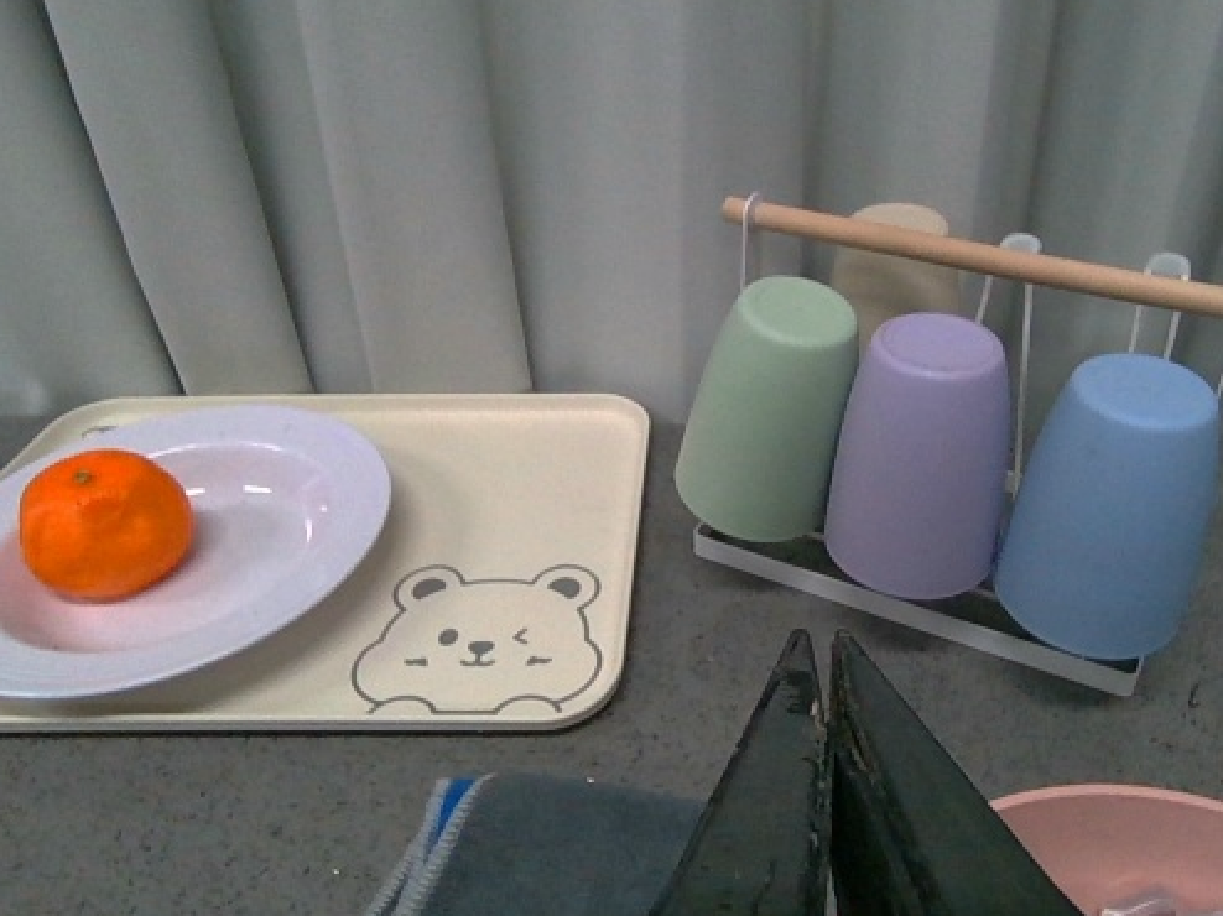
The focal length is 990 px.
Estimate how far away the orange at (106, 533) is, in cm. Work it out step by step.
Actual size ~ 7.6 cm
Edges: (106, 449), (106, 600)
Size in the image = 600 - 449 = 151 px
Distance from the camera = focal length * actual size / size in the image = 990 * 7.6 / 151 = 49.8 cm
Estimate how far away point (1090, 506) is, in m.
0.363
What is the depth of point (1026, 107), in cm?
56.4
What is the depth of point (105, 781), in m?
0.410
